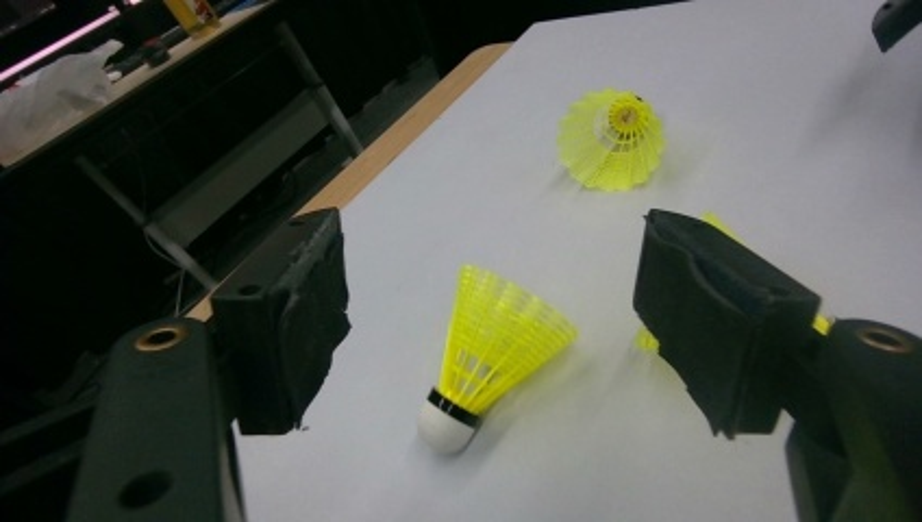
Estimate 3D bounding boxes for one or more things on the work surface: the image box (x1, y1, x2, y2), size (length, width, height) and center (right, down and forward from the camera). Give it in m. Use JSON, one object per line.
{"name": "yellow badminton shuttlecock", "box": [418, 265, 576, 452], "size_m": [0.070, 0.045, 0.055], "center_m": [0.013, 0.051, 0.207]}

